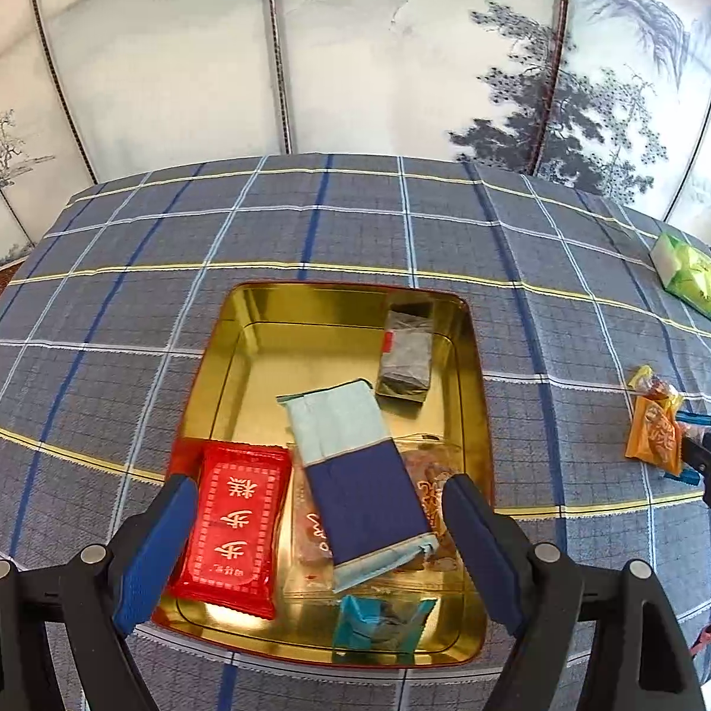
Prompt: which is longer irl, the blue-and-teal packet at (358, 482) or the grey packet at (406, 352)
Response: blue-and-teal packet

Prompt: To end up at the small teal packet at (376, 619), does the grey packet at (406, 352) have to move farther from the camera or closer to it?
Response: closer

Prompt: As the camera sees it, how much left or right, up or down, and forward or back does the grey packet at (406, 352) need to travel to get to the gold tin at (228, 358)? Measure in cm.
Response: left 12.7; down 0.2; forward 2.4

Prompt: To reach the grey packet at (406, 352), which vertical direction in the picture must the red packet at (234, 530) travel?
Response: up

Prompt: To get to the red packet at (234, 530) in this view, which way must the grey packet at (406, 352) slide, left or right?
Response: left

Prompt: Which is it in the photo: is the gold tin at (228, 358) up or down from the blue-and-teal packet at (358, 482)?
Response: up

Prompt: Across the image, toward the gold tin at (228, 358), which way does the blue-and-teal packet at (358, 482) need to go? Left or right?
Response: left

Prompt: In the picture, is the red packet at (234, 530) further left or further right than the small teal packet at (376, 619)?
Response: left

